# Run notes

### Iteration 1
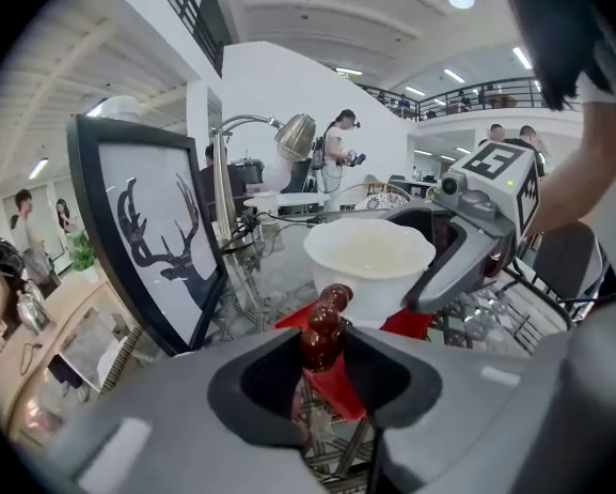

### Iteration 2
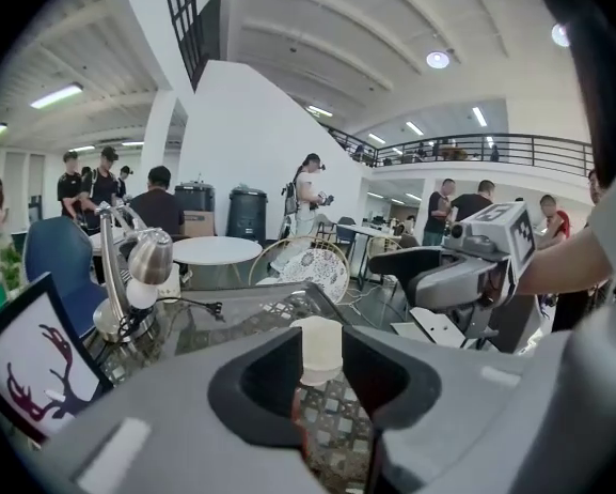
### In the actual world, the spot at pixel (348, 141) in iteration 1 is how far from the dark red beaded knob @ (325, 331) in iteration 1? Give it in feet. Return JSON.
{"value_ft": 11.4}

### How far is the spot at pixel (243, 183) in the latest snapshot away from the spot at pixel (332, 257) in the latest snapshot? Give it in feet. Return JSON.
{"value_ft": 8.0}

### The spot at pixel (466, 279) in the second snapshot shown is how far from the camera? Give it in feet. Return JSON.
{"value_ft": 0.3}

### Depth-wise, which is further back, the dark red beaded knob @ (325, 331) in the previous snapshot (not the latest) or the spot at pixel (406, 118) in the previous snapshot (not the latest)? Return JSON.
{"value": "spot at pixel (406, 118) in the previous snapshot (not the latest)"}

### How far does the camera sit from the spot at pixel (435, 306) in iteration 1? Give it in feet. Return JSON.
{"value_ft": 0.3}

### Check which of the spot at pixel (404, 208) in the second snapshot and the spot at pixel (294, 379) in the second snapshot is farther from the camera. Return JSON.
{"value": "spot at pixel (404, 208) in the second snapshot"}

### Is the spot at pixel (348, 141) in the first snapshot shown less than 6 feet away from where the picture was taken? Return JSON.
{"value": false}

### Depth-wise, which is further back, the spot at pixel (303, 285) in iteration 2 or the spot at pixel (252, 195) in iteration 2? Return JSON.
{"value": "spot at pixel (252, 195) in iteration 2"}

